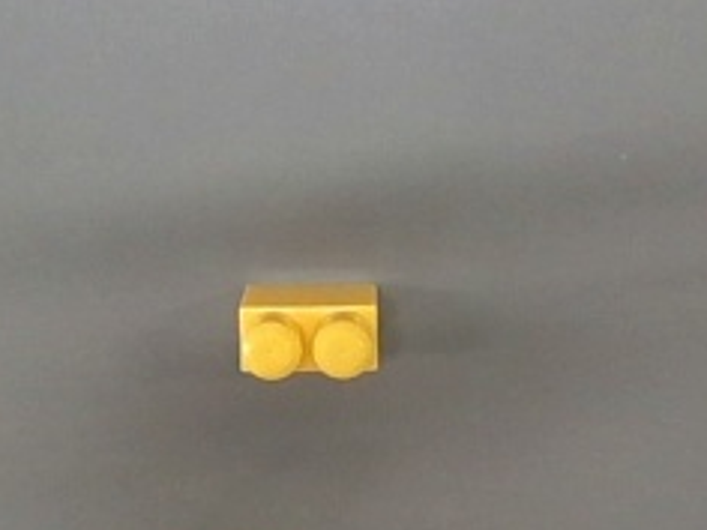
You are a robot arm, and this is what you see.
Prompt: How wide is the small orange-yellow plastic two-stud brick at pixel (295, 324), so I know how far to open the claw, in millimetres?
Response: Approximately 40 millimetres

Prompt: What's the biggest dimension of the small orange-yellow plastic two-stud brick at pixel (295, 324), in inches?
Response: Approximately 2.3 inches

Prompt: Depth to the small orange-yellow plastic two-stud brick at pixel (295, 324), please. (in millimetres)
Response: Approximately 515 millimetres

